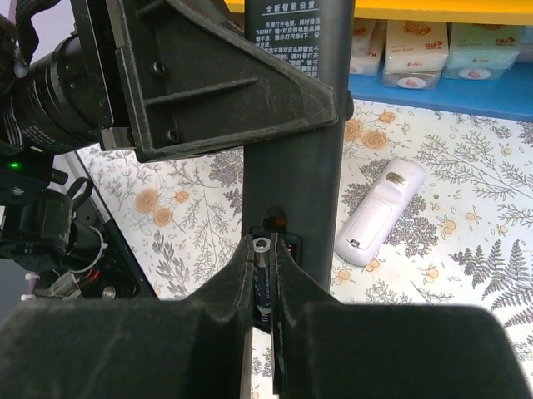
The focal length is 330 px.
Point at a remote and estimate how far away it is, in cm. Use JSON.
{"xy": [360, 238], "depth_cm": 36.1}
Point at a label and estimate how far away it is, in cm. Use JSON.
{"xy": [475, 74], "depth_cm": 40.2}
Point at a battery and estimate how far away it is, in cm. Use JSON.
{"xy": [261, 244], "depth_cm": 13.6}
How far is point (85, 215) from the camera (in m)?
0.487
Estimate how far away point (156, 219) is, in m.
0.463
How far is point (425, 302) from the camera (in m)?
0.342
